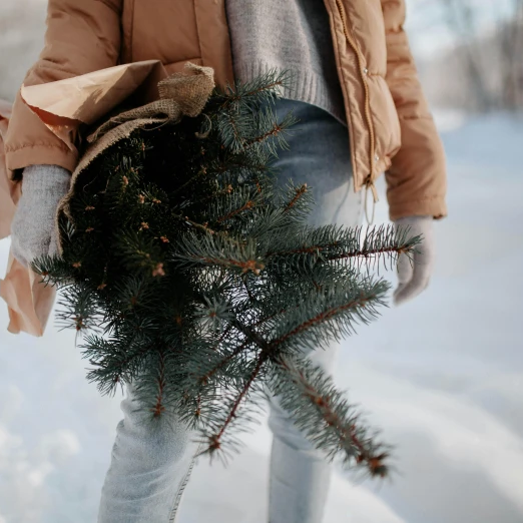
> How far away from the viewer does the spruce bough seen at 217,280 sit, in cm? Use a full sentence.
The image puts the spruce bough seen at 217,280 at a depth of 83.9 centimetres.
> Estimate the distance between the camera and the gray knit glove seen at 38,212. [cm] Use a full sentence.
The distance from the camera to the gray knit glove seen at 38,212 is 90.0 centimetres.
> depth of point 236,143 relative to point 340,307, how much more
[cm] Use a full sentence.
The offset in depth of point 236,143 relative to point 340,307 is 15.8 centimetres.
> How far does the evergreen branch seen at 326,415 lie from the point of view of this shot, in cm? Use a full sentence.
The evergreen branch seen at 326,415 appears at a camera distance of 65.0 centimetres.
> What's the distance to point 210,131 from the camera position, in cm? Use a full sentence.
The distance between the lens and point 210,131 is 90.3 centimetres.
> depth of point 313,404
[cm] Use a full sentence.
The z-distance from the camera to point 313,404 is 67.0 centimetres.
> How far is the spruce bough seen at 217,280 to the evergreen branch seen at 326,415, in cm? Use a full sentence.
From the spruce bough seen at 217,280 to the evergreen branch seen at 326,415 it is 27.4 centimetres.
